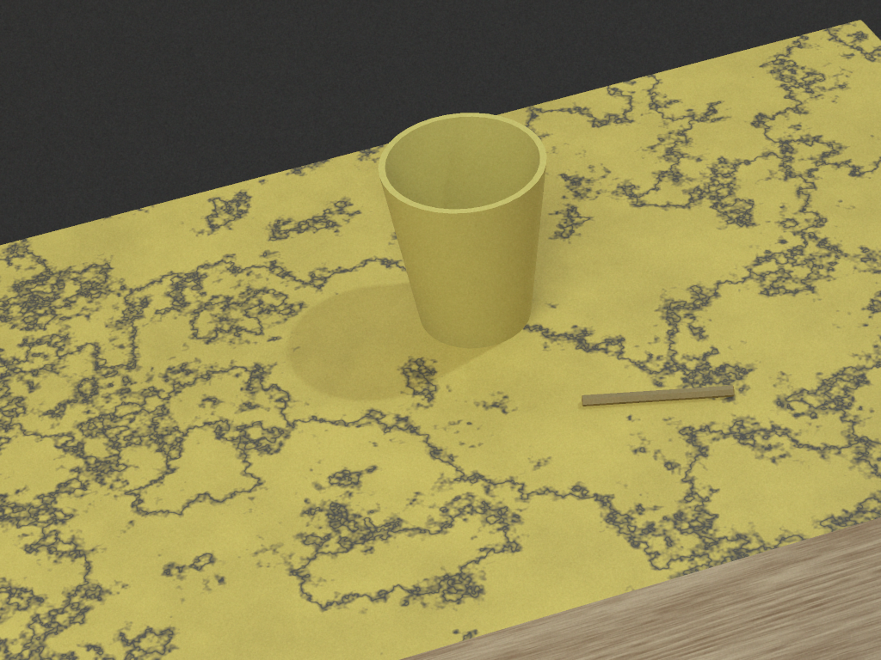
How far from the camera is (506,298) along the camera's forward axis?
0.975 metres

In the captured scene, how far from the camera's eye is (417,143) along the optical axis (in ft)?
3.222

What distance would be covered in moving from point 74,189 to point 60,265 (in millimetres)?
1660

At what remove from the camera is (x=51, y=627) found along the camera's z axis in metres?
0.882

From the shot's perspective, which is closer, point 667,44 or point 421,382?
point 421,382

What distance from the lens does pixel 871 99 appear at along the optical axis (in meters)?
1.119

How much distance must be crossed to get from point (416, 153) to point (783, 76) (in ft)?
0.835

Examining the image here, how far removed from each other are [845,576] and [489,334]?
20.9cm

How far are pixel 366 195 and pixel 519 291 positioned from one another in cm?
14.2

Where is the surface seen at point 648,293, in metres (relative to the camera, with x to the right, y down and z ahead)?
(0.098, -0.017, 1.014)

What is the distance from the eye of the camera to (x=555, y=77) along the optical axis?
2802 millimetres

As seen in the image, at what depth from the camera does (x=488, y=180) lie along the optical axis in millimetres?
999

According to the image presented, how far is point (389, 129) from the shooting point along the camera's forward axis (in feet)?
8.999

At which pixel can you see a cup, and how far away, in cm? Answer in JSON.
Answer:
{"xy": [470, 247], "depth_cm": 94.4}

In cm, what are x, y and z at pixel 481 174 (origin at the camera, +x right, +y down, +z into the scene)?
(1.9, -7.3, 99.8)

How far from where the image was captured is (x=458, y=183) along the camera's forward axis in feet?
3.285

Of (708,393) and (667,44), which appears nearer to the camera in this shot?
(708,393)
